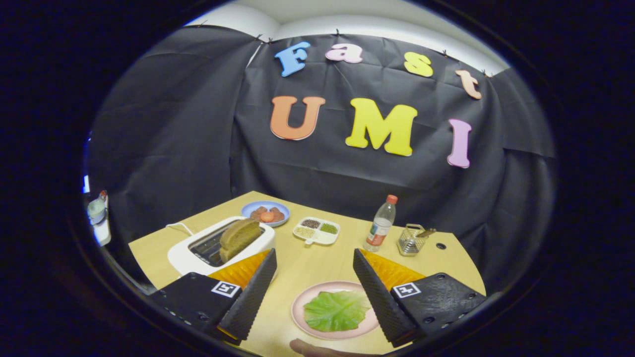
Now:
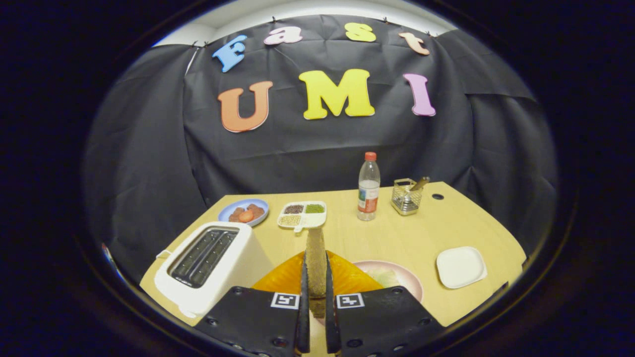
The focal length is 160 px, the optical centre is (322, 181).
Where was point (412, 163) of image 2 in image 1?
[430, 210]
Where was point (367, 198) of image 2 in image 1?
[377, 233]
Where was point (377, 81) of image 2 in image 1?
[422, 121]
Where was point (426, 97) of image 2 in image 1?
[465, 148]
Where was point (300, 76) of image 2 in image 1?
[352, 101]
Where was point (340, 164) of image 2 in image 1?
[364, 195]
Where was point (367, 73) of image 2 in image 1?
[415, 112]
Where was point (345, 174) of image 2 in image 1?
[366, 205]
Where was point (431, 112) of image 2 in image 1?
[465, 164]
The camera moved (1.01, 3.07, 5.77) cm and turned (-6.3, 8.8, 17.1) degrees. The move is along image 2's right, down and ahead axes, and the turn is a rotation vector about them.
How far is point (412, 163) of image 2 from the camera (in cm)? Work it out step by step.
Match in image 1: (430, 210)
Lens distortion: too large to triangulate
Estimated depth ≈ 79.3 cm
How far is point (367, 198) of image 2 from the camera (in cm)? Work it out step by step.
Match in image 1: (377, 233)
Lens distortion: too large to triangulate
Estimated depth ≈ 45.3 cm
